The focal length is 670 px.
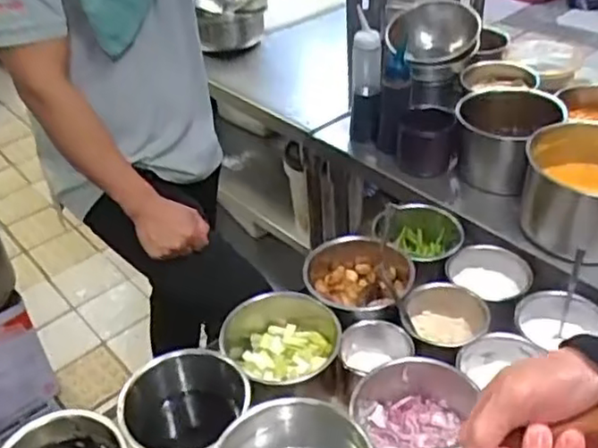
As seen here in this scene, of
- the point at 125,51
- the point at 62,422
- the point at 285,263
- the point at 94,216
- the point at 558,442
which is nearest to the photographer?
the point at 558,442

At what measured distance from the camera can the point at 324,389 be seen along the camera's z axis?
91.9 cm

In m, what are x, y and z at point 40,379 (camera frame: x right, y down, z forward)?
(-0.717, 0.433, 1.864)

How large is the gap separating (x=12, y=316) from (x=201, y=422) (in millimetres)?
964

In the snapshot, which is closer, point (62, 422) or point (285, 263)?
point (62, 422)

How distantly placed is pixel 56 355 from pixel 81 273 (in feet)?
1.316

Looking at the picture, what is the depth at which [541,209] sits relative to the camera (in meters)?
1.015

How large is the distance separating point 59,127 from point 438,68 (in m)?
0.656

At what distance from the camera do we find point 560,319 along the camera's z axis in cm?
94.2

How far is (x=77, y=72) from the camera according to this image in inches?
41.40

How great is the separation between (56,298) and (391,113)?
1416 millimetres

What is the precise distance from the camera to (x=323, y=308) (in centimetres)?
94.3

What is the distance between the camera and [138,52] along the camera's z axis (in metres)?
1.066

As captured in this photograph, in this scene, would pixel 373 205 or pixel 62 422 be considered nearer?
pixel 62 422

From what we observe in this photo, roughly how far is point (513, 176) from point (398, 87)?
24.3cm

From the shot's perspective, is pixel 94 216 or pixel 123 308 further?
pixel 123 308

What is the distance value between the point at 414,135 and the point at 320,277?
29.0cm

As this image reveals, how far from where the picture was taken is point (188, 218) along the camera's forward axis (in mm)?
1101

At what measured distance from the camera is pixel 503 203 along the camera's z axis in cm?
110.3

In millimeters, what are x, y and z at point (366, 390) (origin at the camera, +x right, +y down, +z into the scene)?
(84, 208, 843)

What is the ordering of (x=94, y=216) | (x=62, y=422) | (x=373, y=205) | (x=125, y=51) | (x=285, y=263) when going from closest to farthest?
(x=62, y=422) → (x=125, y=51) → (x=94, y=216) → (x=373, y=205) → (x=285, y=263)

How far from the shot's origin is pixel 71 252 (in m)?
2.250

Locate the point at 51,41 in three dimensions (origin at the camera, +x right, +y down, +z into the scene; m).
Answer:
(-0.357, -0.264, 0.969)
